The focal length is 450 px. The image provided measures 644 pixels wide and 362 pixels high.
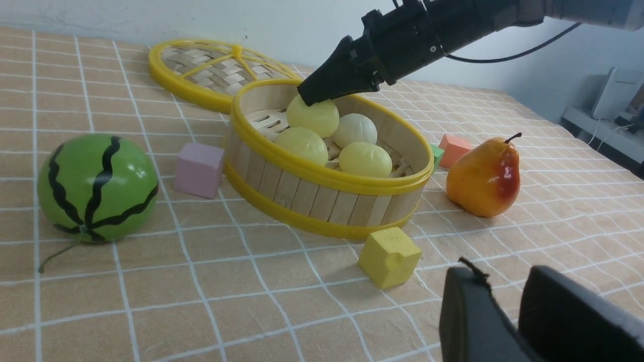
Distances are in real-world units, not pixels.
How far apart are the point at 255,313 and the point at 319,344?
0.162 feet

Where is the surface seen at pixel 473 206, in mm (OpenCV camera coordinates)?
(171, 23, 520)

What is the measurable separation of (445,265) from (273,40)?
52.4 cm

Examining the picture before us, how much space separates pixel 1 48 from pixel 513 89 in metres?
1.08

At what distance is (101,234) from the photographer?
0.31m

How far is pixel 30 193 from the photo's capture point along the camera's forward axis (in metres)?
0.35

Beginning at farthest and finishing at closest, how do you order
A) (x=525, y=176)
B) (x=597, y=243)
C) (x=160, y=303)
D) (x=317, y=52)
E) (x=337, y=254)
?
1. (x=317, y=52)
2. (x=525, y=176)
3. (x=597, y=243)
4. (x=337, y=254)
5. (x=160, y=303)

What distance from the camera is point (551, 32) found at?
1105mm

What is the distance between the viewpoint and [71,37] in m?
0.63

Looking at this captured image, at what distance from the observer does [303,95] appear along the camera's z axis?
1.547 ft

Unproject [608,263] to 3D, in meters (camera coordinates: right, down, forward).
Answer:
(0.337, 0.091, 0.540)

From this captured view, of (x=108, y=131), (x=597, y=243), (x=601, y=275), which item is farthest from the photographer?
(x=597, y=243)

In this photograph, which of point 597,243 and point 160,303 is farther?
point 597,243

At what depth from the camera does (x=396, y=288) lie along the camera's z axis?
388mm

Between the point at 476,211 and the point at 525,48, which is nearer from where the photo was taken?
the point at 476,211

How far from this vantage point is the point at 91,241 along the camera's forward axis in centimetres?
31.4

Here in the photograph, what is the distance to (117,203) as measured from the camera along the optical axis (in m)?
0.30

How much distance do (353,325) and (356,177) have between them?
0.411ft

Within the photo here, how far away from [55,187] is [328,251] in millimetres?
216

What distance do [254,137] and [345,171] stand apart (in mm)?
100

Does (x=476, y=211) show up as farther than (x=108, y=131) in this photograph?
Yes

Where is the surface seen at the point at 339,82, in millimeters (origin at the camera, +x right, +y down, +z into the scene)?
(16, -104, 450)

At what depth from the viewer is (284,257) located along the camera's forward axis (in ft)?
1.24
